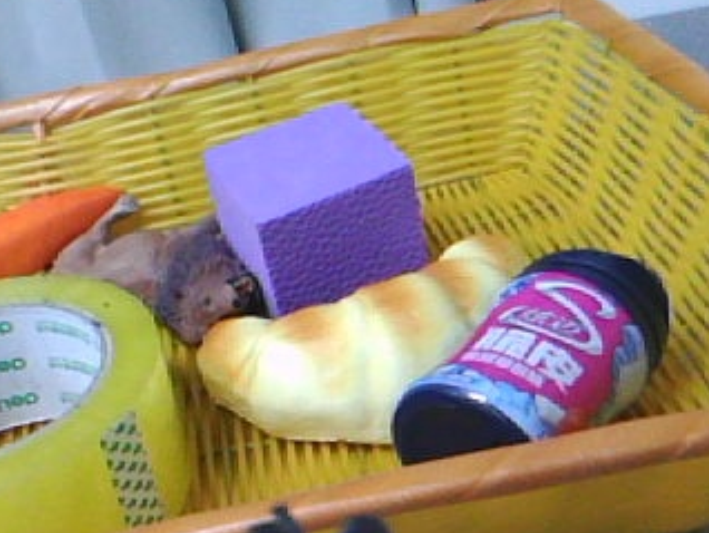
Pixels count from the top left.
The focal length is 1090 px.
From the camera, how far is the pink label seen at [533, 357]?
Options: 127cm | 29cm | 60cm
29cm
Quick one: depth of the purple block seen at [313, 199]?
Options: 36cm | 64cm
36cm
Please determine whether the spot at pixel [248, 175] is closer to the camera than the bread-shaped toy seen at [340, 353].
Options: No | Yes
No
depth from camera for the spot at pixel [542, 514]
Options: 25cm | 41cm | 68cm | 113cm
25cm
what is distance of the spot at pixel [311, 311] to the camera
Options: 18cm | 34cm | 10cm | 5cm
34cm
